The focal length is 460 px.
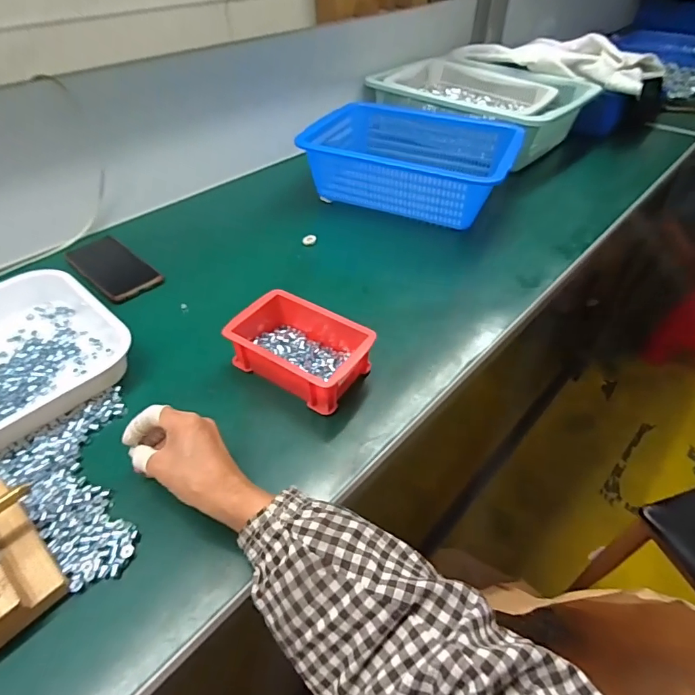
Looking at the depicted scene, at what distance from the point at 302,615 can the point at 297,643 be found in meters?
0.024

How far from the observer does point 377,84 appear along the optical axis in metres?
1.011

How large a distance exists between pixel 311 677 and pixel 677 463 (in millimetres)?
1537

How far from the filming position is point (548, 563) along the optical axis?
1.170 meters

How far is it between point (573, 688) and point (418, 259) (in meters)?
0.582

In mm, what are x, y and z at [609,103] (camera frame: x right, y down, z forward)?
(588, -547, 1019)

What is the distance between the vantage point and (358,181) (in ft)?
2.581

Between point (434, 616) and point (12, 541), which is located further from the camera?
point (12, 541)

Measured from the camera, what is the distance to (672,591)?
36.15 inches

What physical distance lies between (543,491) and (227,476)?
119.2 cm

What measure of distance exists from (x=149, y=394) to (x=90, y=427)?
0.064 m

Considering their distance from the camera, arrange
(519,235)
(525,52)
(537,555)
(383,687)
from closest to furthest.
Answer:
(383,687)
(519,235)
(525,52)
(537,555)

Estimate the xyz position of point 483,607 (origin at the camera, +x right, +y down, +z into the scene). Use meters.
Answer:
(0.092, 0.176, 0.308)

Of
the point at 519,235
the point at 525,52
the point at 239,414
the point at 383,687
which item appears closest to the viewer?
the point at 383,687

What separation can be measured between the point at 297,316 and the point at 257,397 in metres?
0.114

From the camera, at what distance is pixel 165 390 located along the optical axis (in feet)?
1.669

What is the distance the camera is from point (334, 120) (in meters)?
0.877

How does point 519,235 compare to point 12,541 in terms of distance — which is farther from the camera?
point 519,235

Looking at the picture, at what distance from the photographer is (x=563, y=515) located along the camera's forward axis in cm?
128.3

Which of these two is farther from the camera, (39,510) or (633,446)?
(633,446)

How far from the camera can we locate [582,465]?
1.411m

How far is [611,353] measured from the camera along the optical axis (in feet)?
5.552

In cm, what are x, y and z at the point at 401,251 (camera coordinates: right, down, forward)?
(9.1, -16.1, 76.0)
